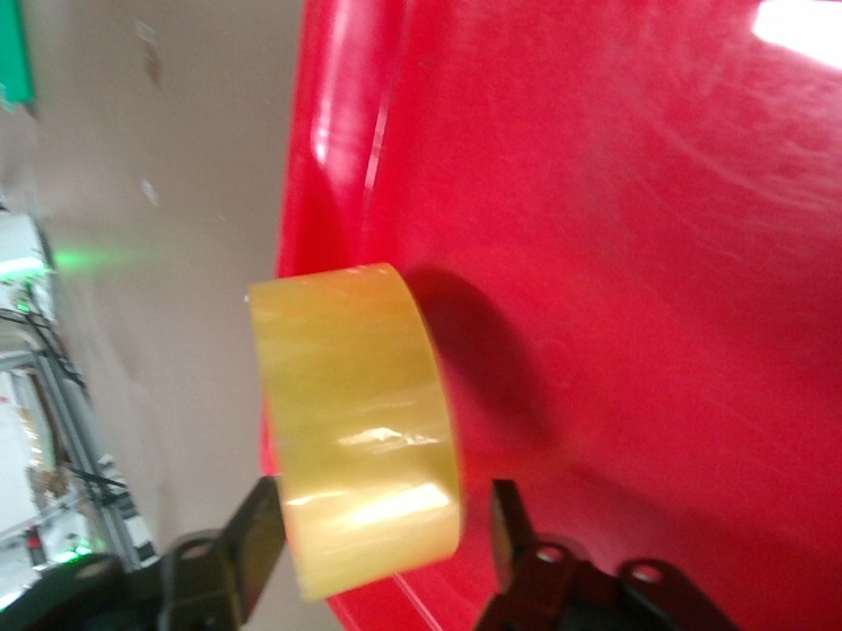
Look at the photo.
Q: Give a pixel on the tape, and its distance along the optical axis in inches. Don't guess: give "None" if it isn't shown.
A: <357, 421>, 5 in
